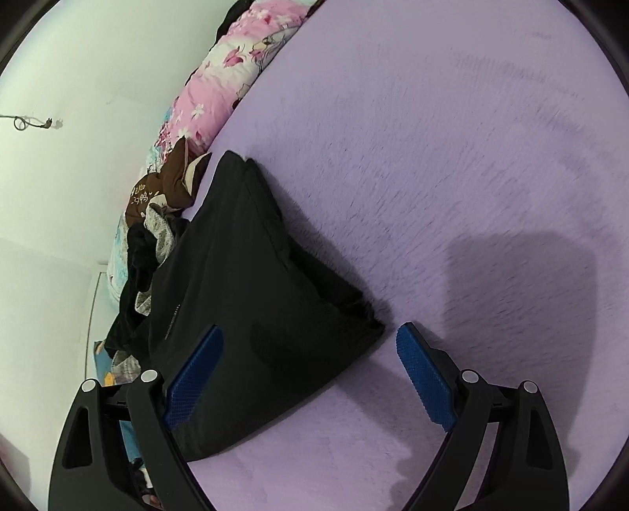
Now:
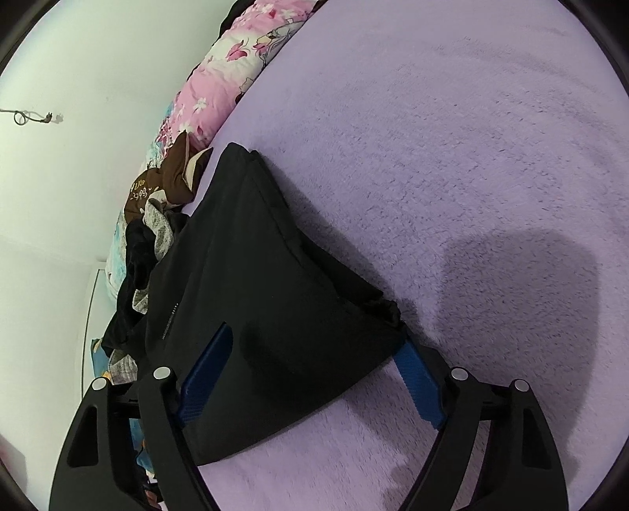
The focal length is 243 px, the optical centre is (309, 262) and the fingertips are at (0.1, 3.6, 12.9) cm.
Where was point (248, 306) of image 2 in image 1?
[244, 307]
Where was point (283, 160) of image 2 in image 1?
[277, 168]
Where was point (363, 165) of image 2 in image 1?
[349, 175]
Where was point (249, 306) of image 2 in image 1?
[244, 306]
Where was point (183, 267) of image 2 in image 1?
[184, 271]
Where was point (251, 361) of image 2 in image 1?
[244, 363]
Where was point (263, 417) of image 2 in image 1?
[258, 413]
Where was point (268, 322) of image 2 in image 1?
[267, 324]
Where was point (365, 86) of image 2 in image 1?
[355, 98]
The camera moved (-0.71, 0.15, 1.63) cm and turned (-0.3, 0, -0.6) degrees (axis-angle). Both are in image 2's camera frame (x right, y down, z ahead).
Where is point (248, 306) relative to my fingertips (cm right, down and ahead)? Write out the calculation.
Same point in image 1: (244, 307)
Lens distortion: small
Corrected for the turn = (244, 307) rotated by (0.3, 0, 0.6) degrees = (244, 305)
Shift in x = 244 − 248 = -4 px, too small to triangulate
Depth ≈ 16.2 cm
Right of the camera = (x − centre x) × depth ÷ focal length = (248 − 309) × 16.2 ÷ 243 = -4.1 cm
Down from the camera = (y − centre y) × depth ÷ focal length = (306 − 262) × 16.2 ÷ 243 = 2.9 cm
Offset = (right, down, depth) − fingertips = (-4.1, 2.9, 16.2) − (0.1, 3.6, 12.9) = (-4.2, -0.7, 3.3) cm
Would closing now pinch that exact spot? no
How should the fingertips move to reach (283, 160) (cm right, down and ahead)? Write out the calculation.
Same point in image 1: (277, 168)
Lens distortion: small
Corrected for the turn = (277, 168) rotated by (0.3, 0, 0.6) degrees = (278, 166)
Shift in y = 166 − 160 = 6 px, too small to triangulate
Depth ≈ 23.6 cm
Right of the camera ≈ -2.7 cm
Down from the camera ≈ -10.7 cm
Offset = (right, down, depth) − fingertips = (-2.7, -10.7, 23.6) − (0.1, 3.6, 12.9) = (-2.8, -14.3, 10.7) cm
Would closing now pinch that exact spot? no
